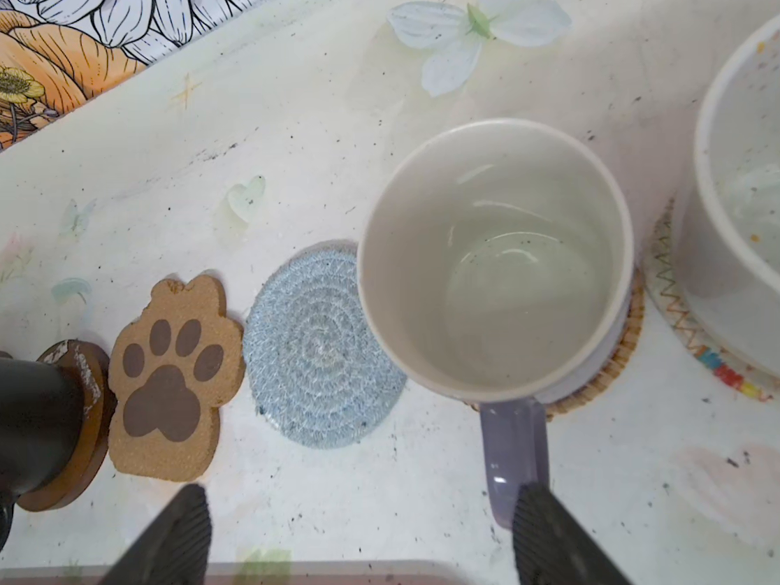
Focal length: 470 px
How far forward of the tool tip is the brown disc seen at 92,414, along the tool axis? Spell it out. Seventeen centimetres.
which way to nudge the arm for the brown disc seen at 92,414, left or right Left.
